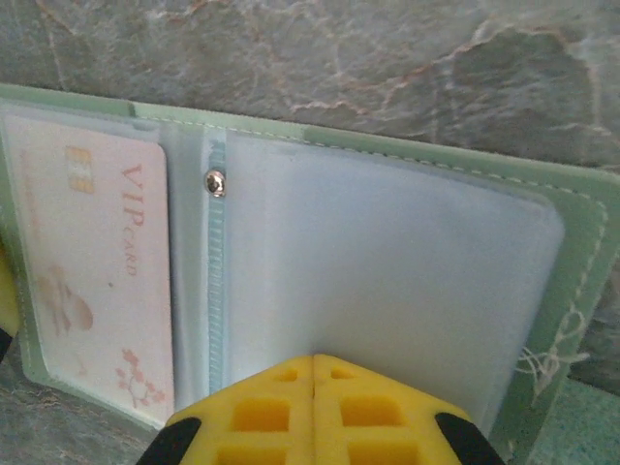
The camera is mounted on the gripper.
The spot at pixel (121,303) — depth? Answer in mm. 119 mm
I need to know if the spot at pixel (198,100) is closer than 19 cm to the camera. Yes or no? yes
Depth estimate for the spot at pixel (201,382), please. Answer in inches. 4.6 in
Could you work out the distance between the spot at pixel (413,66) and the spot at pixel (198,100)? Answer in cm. 4.9 cm
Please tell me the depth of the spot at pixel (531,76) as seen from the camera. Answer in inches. 2.5 in
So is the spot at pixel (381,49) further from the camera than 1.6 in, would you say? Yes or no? yes
